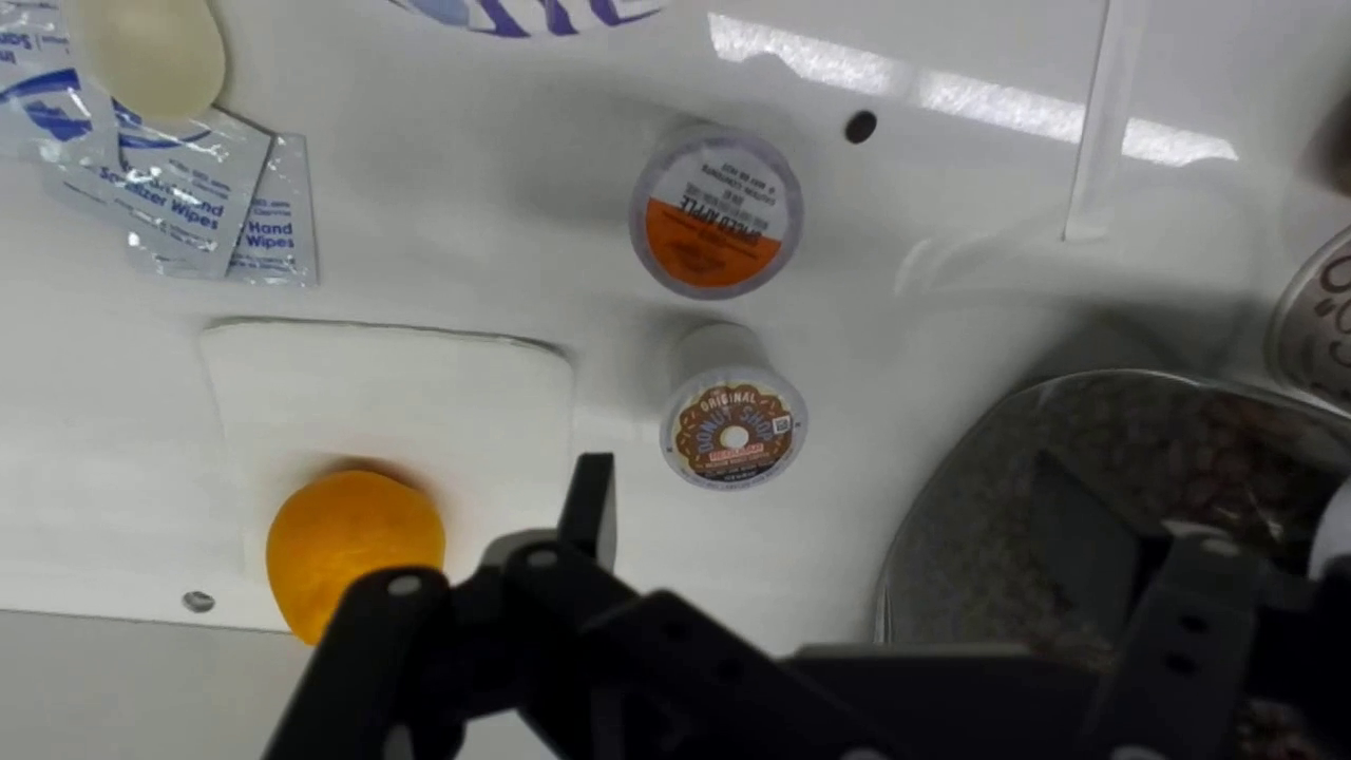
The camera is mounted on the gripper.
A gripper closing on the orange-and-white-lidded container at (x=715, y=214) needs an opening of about 50 mm.
